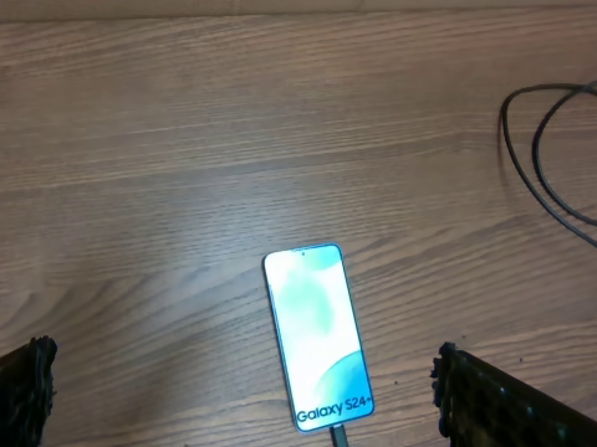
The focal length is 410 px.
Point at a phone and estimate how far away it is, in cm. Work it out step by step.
Location: (319, 335)
Opposite edges: (279, 345), (357, 329)
Apparent span = √((357 − 279)² + (345 − 329)²) = 80 px
Real span ≈ 7.4 cm
Distance = focal length × real span ÷ apparent span = 410 × 7.4 ÷ 80 = 37.9 cm
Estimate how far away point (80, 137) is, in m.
0.367
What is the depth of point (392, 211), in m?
0.410
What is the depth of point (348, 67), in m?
0.434
